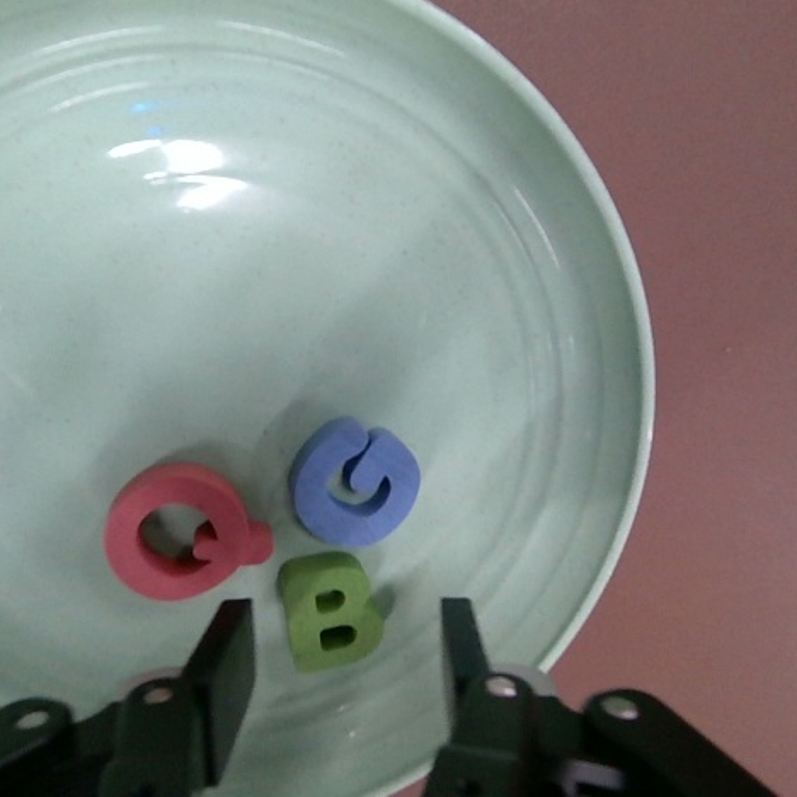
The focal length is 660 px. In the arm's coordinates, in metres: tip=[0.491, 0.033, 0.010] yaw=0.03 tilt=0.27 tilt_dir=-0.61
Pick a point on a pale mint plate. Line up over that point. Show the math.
Pale mint plate: at (193, 218)
Where the gripper would land: (340, 614)
Gap right in the picture ≈ -0.028 m
Gap up in the picture ≈ 0.100 m
Picture right, in the arm's axes = (cos(yaw), sin(yaw)) = (cos(0.03), sin(0.03)) = (1.000, 0.030)
Picture up, in the arm's axes = (-sin(yaw), cos(yaw)) = (-0.030, 1.000)
Move = gap right × picture right + gap up × picture up = -0.028 × (1.000, 0.030) + 0.100 × (-0.030, 1.000) = (-0.031, 0.099) m
New position = tip + move = (0.491, 0.033) + (-0.031, 0.099) = (0.460, 0.132) m
Length of the move = √((-0.031)² + 0.099²) = 0.104 m
Lined up before moving (within 0.02 m)? 0.104 ≥ 0.02, so no
